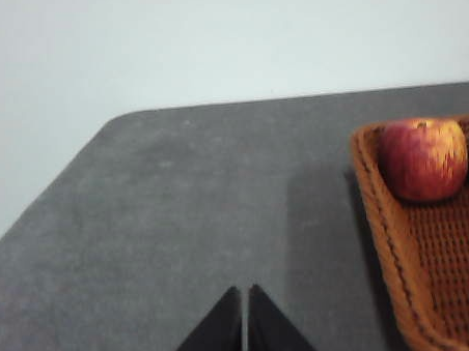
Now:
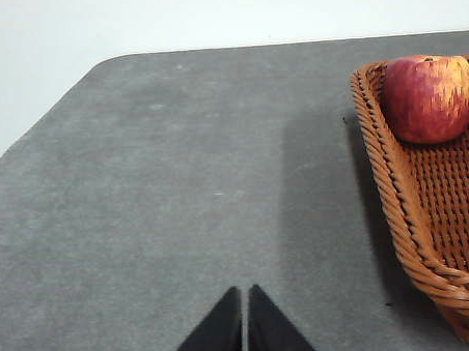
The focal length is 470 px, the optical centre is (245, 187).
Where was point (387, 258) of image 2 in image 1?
[389, 321]
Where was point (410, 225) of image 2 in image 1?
[408, 294]
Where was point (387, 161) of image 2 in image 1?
[385, 227]
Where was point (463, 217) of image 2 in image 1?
[461, 277]
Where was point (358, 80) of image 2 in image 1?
[356, 142]
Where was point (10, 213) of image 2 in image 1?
[29, 276]
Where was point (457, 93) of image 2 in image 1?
[450, 156]
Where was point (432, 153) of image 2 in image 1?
[430, 211]
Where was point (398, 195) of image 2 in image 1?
[397, 263]
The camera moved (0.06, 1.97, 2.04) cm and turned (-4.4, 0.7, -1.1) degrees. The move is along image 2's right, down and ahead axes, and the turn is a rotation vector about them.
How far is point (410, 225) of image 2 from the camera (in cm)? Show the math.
Match in image 1: (408, 294)
Lens distortion: small
Without the rotation = (408, 294) rotated by (4.4, -0.7, 1.1) degrees = (398, 259)
Disparity in y = 259 - 225 = 34 px
Pixels from centre = 259 - 187 = 72 px
Depth = (focal length · move down - pixels from centre · move ahead) / disparity = (470 · 1.97 - 72 · 2.04) / 34 = (925.9 - 146.88) / 34 = 779.02 / 34 = 22.9 cm
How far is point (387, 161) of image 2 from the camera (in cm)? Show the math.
Match in image 1: (385, 227)
Lens distortion: small
Without the rotation = (385, 227) rotated by (4.4, -0.7, 1.1) degrees = (378, 193)
Disparity in y = 193 - 161 = 32 px
Pixels from centre = 193 - 187 = 6 px
Depth = (focal length · move down - pixels from centre · move ahead) / disparity = (470 · 1.97 - 6 · 2.04) / 32 = (925.9 - 12.24) / 32 = 913.66 / 32 = 28.6 cm
